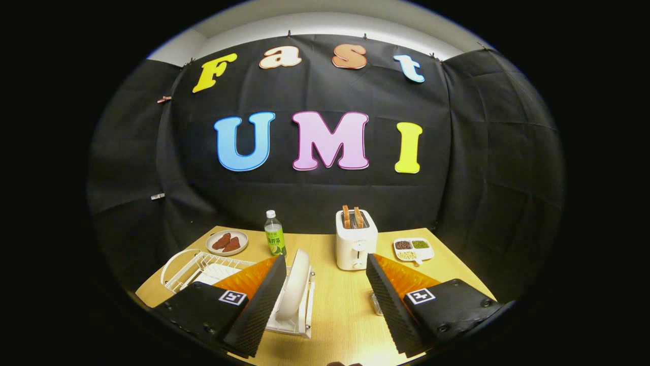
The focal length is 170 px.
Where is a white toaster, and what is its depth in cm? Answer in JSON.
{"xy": [355, 239], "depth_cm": 43.5}
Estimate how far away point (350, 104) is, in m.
0.68
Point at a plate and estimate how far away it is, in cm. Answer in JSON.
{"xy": [235, 233], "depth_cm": 62.9}
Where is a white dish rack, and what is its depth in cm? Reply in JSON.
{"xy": [208, 267], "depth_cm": 39.3}
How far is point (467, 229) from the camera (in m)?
0.72
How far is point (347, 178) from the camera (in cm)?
75.1
